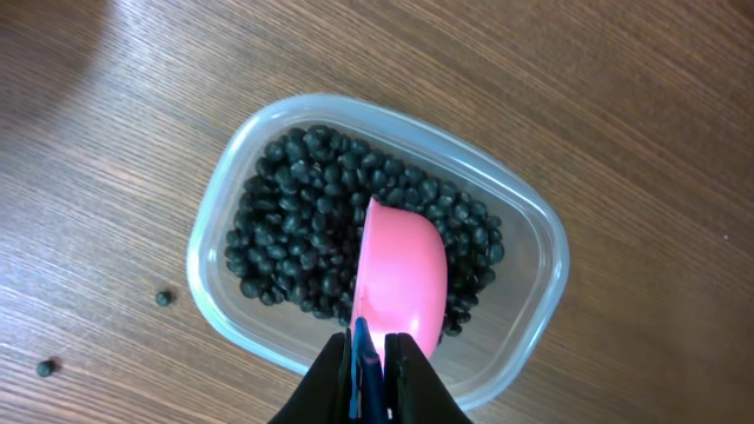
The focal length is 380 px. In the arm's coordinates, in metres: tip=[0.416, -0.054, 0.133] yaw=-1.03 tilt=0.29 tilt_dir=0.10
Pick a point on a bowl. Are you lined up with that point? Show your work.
Bowl: pixel (381, 125)
Spot straight below the gripper: (348, 247)
Offset right in the picture ≈ 0.012 m
Offset up in the picture ≈ 0.059 m
Picture right, in the arm's axes = (cos(yaw), sin(yaw)) = (cos(-1.03), sin(-1.03)) = (0.515, -0.857)
Picture up, in the arm's axes = (-sin(yaw), cos(yaw)) = (0.857, 0.515)
Move = offset right × picture right + offset up × picture up = 0.012 × (0.515, -0.857) + 0.059 × (0.857, 0.515) = (0.057, 0.020) m
Goal = tip + move = (0.416, -0.054) + (0.057, 0.020) = (0.473, -0.034) m
Length of the move = √(0.057² + 0.020²) = 0.060 m
Lined up (within 0.02 m)? 0.060 ≥ 0.02, so no
